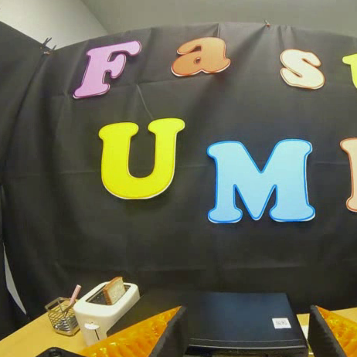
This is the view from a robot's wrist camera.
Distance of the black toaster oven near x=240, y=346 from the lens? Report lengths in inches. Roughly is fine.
11 in

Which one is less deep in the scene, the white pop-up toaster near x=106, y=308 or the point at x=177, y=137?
the white pop-up toaster near x=106, y=308

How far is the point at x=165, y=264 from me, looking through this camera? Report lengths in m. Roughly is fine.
0.76 m

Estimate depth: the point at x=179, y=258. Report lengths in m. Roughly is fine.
0.76 m

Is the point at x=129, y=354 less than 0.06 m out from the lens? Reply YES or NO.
NO

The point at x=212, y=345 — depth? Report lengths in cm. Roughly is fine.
28 cm

